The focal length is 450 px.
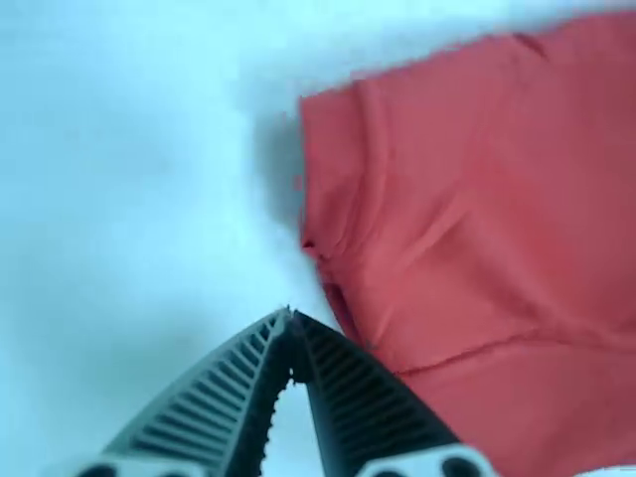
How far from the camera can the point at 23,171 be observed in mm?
183

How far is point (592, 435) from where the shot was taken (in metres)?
0.21

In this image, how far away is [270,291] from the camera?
192mm

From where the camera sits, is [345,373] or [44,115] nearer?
[345,373]

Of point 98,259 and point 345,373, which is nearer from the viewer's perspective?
point 345,373

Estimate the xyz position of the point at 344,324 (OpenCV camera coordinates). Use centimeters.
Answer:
(1.1, 3.7, 19.0)

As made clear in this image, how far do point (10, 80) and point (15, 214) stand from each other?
54 mm

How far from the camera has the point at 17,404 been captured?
0.718 ft

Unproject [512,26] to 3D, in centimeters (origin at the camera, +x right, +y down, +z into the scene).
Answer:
(6.6, -7.3, 15.5)

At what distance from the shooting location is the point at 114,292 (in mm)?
196

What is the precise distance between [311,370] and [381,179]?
0.246 ft

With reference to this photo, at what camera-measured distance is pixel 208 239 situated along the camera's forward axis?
18.6cm

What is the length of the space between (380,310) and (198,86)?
111mm

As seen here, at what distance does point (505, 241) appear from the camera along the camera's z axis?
0.576ft

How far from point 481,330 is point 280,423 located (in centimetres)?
10.2

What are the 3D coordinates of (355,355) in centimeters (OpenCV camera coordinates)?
(0.9, 2.8, 10.8)

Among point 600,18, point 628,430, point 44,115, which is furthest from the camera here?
point 628,430

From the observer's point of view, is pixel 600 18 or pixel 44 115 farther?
pixel 44 115

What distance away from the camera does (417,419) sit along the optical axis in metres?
0.09

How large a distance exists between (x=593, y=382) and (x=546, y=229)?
0.261ft

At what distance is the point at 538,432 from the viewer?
20.9 cm

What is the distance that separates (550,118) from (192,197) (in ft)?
0.46

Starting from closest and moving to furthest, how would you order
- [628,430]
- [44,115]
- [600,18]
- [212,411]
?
[212,411] < [600,18] < [44,115] < [628,430]
